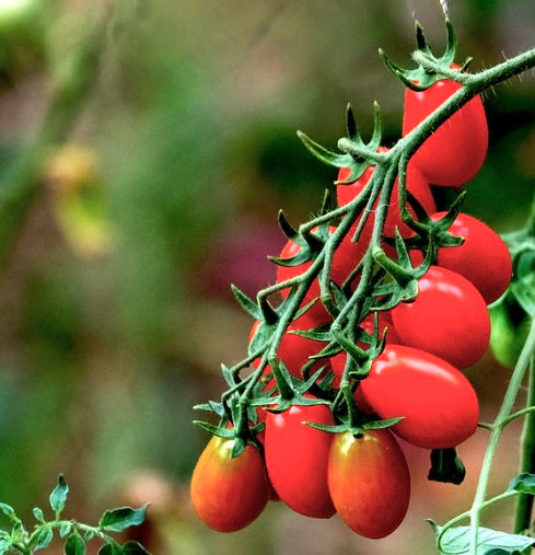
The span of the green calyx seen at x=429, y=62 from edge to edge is 2.8cm.
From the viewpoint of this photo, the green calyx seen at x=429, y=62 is 50.2cm away.
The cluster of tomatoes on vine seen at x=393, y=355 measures 9.0cm across.
